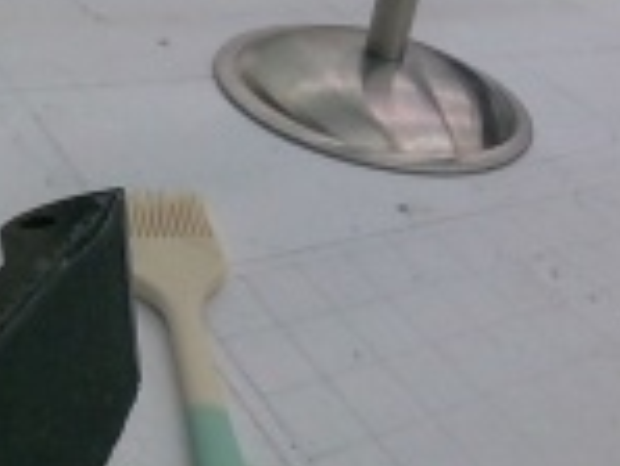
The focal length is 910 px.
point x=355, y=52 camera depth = 42.9 cm
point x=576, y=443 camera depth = 24.6 cm
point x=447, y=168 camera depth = 36.3 cm
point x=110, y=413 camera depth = 9.7 cm
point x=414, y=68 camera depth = 42.5 cm
